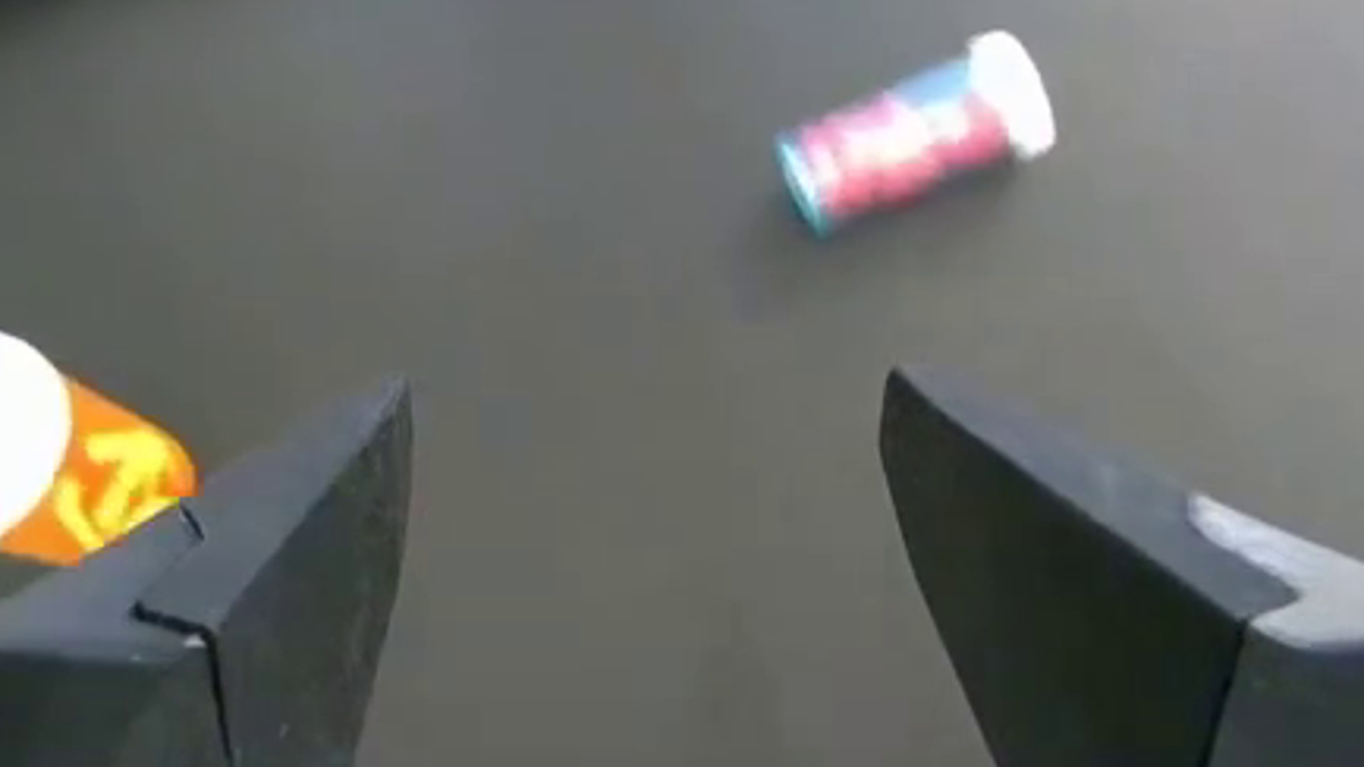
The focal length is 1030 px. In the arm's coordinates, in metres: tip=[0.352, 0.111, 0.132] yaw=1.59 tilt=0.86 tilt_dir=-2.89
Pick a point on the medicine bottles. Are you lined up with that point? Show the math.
Medicine bottles: pixel (913, 133)
Going straight down, the gripper lands at: (782, 607)
Error right in the image ≈ 0.042 m
Error up in the image ≈ 0.109 m
Image right, in the arm's axes = (cos(yaw), sin(yaw)) = (cos(1.59), sin(1.59)) = (-0.019, 1.000)
Image up, in the arm's axes = (-sin(yaw), cos(yaw)) = (-1.000, -0.019)
Move = error right * image right + error up * image up = 0.042 * (-0.019, 1.000) + 0.109 * (-1.000, -0.019) = (-0.110, 0.040) m
New position = tip + move = (0.352, 0.111) + (-0.110, 0.040) = (0.242, 0.151) m
Length of the move = sqrt((-0.110)^2 + 0.040^2) = 0.117 m
Lined up (within 0.02 m)? 0.117 >= 0.02, so no
